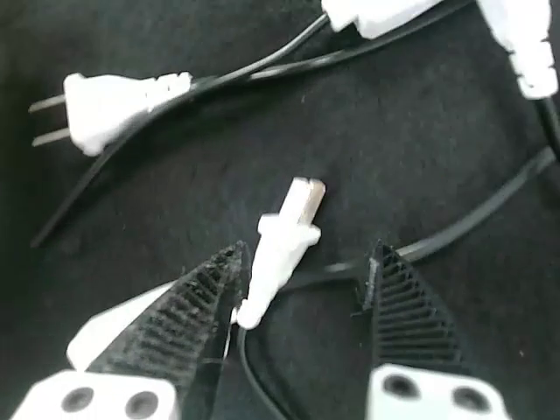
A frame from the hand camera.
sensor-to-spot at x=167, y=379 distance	8.2 cm.
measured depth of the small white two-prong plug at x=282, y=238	13.6 cm.
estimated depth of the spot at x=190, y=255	14.9 cm.
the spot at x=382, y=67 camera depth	13.3 cm.
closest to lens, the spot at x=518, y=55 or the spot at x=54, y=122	The spot at x=518, y=55.
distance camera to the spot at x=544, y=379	15.0 cm.
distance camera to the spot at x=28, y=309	15.6 cm.
